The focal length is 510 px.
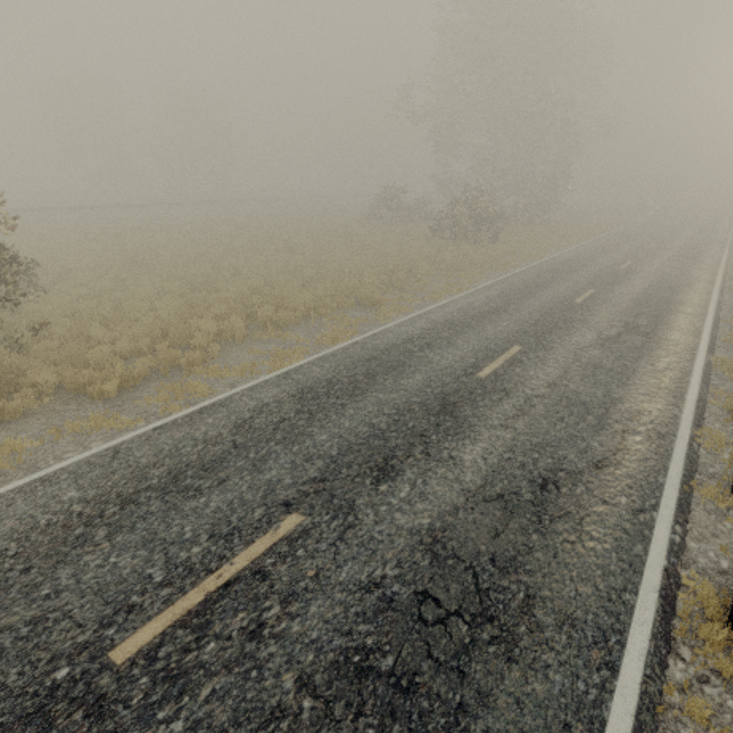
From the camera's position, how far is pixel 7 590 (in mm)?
5314

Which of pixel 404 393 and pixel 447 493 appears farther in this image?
pixel 404 393

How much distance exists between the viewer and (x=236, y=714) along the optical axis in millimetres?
4112

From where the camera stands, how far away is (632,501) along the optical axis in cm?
651

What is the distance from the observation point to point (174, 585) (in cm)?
528

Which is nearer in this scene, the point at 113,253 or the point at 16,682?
the point at 16,682

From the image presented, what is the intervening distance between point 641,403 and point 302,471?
6.28 metres

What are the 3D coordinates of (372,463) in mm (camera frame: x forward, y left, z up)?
(7223, -112, -1323)

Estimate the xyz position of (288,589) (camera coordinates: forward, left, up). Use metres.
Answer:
(5.21, 0.74, -2.15)

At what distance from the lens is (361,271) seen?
20.2m

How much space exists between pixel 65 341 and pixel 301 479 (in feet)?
30.2

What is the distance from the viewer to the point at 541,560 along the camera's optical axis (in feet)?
18.2

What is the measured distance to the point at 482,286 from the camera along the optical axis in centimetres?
1806

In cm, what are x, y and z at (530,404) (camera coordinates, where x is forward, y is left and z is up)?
(893, -293, -65)

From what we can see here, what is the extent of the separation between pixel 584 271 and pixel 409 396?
1470cm

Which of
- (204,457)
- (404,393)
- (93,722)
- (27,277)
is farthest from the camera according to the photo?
(27,277)

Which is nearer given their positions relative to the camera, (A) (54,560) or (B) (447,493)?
(A) (54,560)

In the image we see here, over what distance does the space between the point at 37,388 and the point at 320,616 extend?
7812 mm

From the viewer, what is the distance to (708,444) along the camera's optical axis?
7950 millimetres

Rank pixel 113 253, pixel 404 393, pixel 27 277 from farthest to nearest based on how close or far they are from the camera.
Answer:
pixel 113 253 → pixel 27 277 → pixel 404 393

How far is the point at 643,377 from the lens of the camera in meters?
10.2
